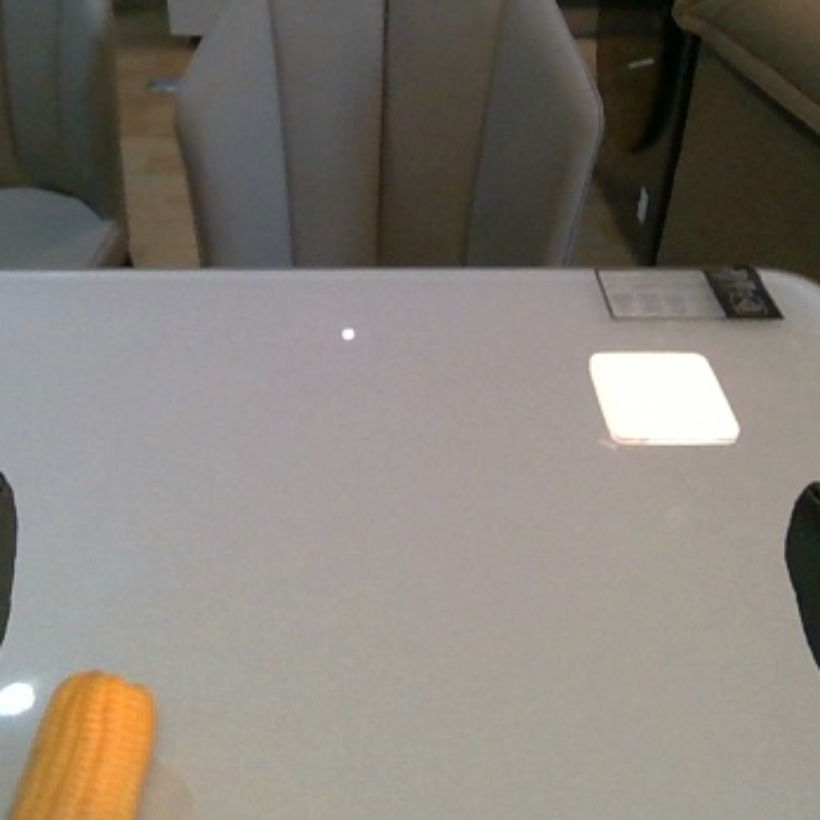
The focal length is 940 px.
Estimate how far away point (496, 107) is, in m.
1.014
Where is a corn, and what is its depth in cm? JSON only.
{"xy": [76, 766], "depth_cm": 37.9}
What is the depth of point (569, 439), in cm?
65.2
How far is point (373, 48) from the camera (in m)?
1.030
